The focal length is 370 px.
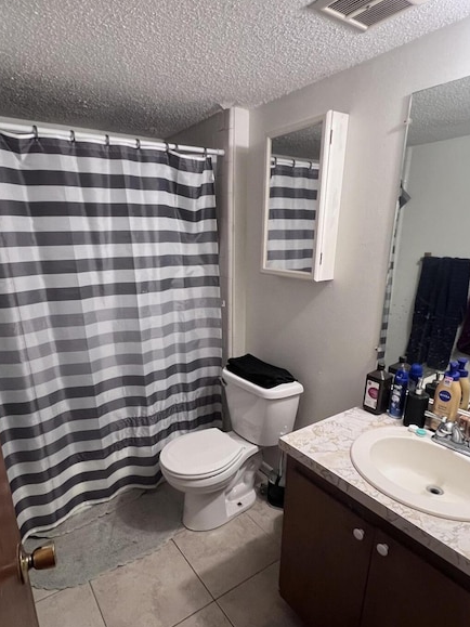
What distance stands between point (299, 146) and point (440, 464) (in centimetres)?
141

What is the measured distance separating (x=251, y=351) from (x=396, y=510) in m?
1.40

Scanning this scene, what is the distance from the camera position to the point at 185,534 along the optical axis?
5.81 feet

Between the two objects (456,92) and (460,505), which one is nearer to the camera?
(460,505)

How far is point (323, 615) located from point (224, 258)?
1721mm

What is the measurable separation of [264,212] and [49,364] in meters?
1.29

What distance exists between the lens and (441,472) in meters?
1.22

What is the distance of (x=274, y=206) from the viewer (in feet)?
6.19

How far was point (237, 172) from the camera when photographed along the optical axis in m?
2.09

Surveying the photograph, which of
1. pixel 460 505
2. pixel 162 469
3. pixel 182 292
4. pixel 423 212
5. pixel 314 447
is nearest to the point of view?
pixel 460 505

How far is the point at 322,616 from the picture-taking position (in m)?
1.18

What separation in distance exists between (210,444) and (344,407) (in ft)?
2.30

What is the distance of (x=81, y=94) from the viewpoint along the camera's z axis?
175 cm

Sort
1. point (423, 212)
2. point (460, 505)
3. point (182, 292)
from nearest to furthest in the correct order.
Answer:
point (460, 505) < point (423, 212) < point (182, 292)

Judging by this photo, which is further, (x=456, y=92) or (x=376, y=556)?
(x=456, y=92)

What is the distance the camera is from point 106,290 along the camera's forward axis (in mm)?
1823

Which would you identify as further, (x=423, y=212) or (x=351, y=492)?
(x=423, y=212)

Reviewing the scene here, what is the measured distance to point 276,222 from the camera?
1.91 metres

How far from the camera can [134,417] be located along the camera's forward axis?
1.99 meters

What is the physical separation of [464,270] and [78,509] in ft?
6.93

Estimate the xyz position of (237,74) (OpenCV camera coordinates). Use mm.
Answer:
(4, -964, 1610)

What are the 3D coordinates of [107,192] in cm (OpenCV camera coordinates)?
(-61, -56, 177)

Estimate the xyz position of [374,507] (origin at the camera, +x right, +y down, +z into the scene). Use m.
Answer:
(0.38, 0.54, 0.97)
